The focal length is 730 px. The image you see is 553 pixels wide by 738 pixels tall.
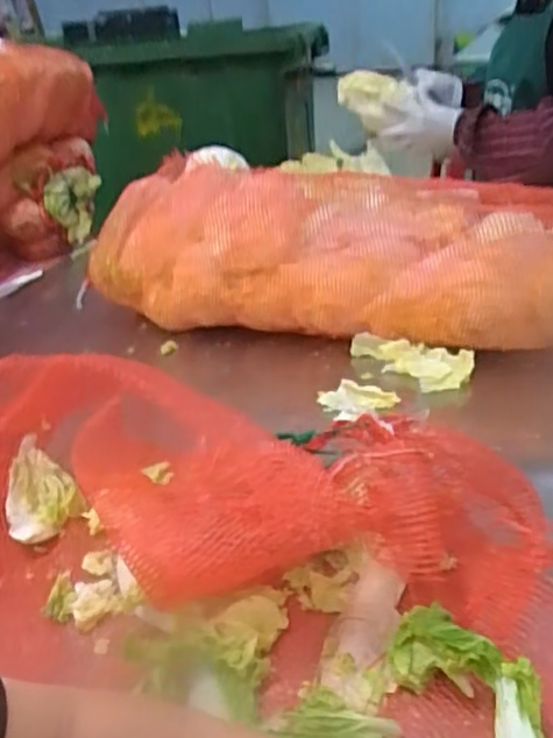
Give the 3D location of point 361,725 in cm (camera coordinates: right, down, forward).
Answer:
(5.5, 23.1, 44.9)

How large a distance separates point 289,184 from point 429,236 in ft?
0.70

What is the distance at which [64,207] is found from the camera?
5.226 ft

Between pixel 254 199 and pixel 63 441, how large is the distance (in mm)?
465

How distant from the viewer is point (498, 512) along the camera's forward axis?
0.62 metres

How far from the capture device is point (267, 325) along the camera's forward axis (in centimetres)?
104.5

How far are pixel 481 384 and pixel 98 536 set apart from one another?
0.50 metres

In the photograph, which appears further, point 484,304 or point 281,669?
point 484,304

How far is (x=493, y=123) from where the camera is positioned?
1.31m

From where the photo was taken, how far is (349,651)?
1.715ft

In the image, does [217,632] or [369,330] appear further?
[369,330]

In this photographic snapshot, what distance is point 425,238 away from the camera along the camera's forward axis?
1.05 meters

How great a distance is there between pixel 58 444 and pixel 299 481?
328 millimetres

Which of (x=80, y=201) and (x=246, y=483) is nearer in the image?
(x=246, y=483)

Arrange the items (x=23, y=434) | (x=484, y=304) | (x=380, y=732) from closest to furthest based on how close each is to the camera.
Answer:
(x=380, y=732) < (x=23, y=434) < (x=484, y=304)

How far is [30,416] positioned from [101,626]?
0.799 ft

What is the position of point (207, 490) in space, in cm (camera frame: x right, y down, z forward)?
(-5.4, 9.7, 56.8)

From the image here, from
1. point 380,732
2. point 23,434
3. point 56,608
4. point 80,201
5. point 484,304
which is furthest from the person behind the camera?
point 80,201

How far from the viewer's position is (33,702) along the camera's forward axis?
33.6cm

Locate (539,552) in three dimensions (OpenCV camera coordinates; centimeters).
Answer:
(20.7, 14.4, 55.8)

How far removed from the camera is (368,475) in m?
0.51

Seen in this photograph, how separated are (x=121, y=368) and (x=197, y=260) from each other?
40.2cm

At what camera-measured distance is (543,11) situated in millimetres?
1266
